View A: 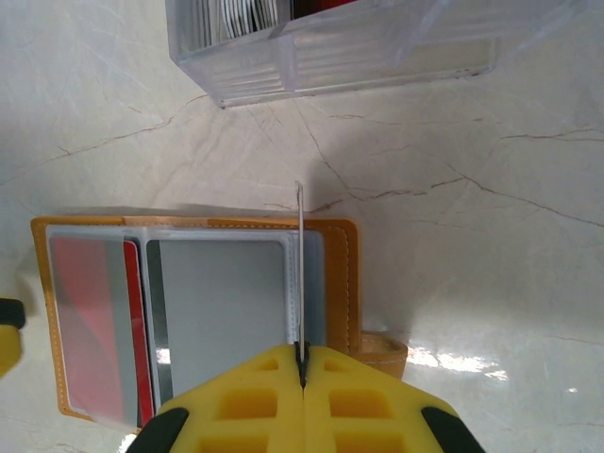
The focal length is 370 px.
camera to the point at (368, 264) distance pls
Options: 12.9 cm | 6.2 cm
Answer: 12.9 cm
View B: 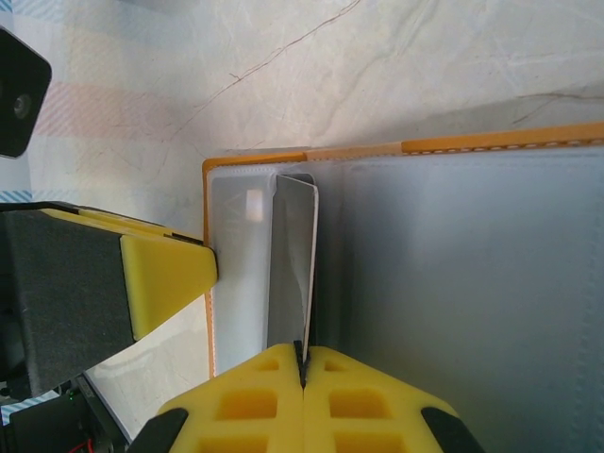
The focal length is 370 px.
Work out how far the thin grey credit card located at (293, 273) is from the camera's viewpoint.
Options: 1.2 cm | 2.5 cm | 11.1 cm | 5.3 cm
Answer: 11.1 cm
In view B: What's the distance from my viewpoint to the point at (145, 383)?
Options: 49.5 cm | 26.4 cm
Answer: 26.4 cm
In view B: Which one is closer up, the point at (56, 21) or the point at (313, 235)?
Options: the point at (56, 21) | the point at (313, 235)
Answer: the point at (313, 235)
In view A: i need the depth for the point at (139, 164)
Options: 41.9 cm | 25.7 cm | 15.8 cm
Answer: 15.8 cm
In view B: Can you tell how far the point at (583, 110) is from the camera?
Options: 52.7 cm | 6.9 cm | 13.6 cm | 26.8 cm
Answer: 6.9 cm
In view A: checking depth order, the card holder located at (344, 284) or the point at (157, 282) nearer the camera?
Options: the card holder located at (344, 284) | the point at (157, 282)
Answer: the card holder located at (344, 284)
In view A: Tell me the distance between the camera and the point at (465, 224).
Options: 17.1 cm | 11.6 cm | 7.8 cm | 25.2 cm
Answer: 11.6 cm
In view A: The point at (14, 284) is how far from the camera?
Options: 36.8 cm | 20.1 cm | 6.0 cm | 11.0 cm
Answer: 20.1 cm
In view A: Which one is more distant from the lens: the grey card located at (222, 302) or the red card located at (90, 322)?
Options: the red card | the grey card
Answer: the red card
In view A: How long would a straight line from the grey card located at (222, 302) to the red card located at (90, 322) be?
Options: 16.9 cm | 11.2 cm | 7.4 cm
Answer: 7.4 cm
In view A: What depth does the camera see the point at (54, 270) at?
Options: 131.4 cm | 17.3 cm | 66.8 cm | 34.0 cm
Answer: 17.3 cm
